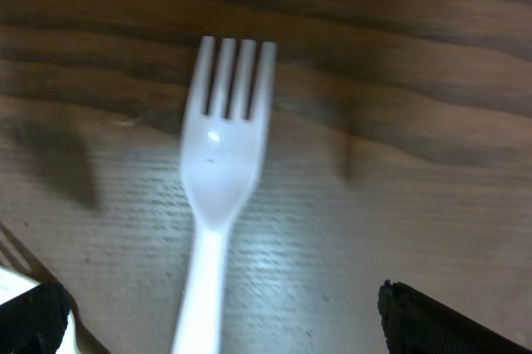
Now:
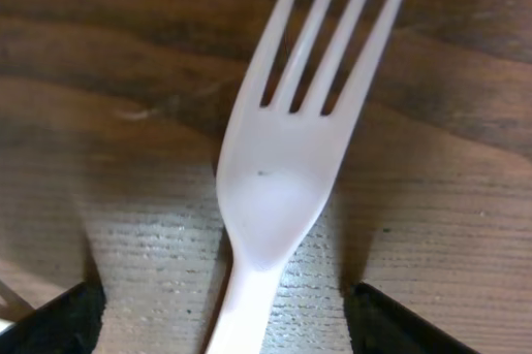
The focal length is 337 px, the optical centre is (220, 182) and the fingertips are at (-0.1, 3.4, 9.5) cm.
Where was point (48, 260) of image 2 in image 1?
[64, 232]
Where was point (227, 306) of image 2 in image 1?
[193, 264]
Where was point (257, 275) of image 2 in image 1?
[211, 234]
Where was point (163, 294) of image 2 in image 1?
[148, 259]
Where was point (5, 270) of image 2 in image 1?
[32, 241]
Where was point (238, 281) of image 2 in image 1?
[198, 241]
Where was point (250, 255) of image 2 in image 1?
[206, 219]
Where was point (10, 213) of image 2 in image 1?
[40, 195]
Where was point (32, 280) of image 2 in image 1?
[52, 249]
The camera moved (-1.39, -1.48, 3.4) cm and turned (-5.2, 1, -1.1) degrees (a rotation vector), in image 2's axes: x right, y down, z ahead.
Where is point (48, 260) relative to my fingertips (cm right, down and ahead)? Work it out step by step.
Match in image 1: (64, 232)
Lens distortion: small
Without the rotation = (64, 232) rotated by (5.2, -1, 1.1) degrees = (58, 198)
Disparity in y = 198 - 260 = -62 px
Pixels from centre = 198 - 182 = 16 px
Depth = (focal length * move down - pixels from centre * move ahead) / disparity = (337 * (-1.48) - 16 * 3.4) / (-62) = (-498.76 - 54.4) / (-62) = -553.16 / (-62) = 8.9 cm
Right of the camera = (x - centre x) * depth / focal length = (48 - 220) * 8.9 / 337 = -4.5 cm
Down from the camera = (y - centre y) * depth / focal length = (260 - 182) * 8.9 / 337 = 2.1 cm
Offset = (right, down, depth) - fingertips = (-4.5, 2.1, 8.9) - (-0.1, 3.4, 9.5) = (-4.4, -1.3, -0.6) cm
Would the fingertips close on that exact spot? maybe
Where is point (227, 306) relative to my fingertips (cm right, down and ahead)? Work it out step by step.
Match in image 1: (193, 264)
Lens distortion: small
Without the rotation = (193, 264) rotated by (5.2, -1, 1.1) degrees = (186, 232)
Disparity in y = 232 - 306 = -74 px
Pixels from centre = 232 - 182 = 50 px
Depth = (focal length * move down - pixels from centre * move ahead) / disparity = (337 * (-1.48) - 50 * 3.4) / (-74) = (-498.76 - 170) / (-74) = -668.76 / (-74) = 9.0 cm
Right of the camera = (x - centre x) * depth / focal length = (227 - 220) * 9.0 / 337 = 0.2 cm
Down from the camera = (y - centre y) * depth / focal length = (306 - 182) * 9.0 / 337 = 3.3 cm
Offset = (right, down, depth) - fingertips = (0.2, 3.3, 9.0) - (-0.1, 3.4, 9.5) = (0.3, -0.1, -0.5) cm
Would the fingertips close on that exact spot? yes
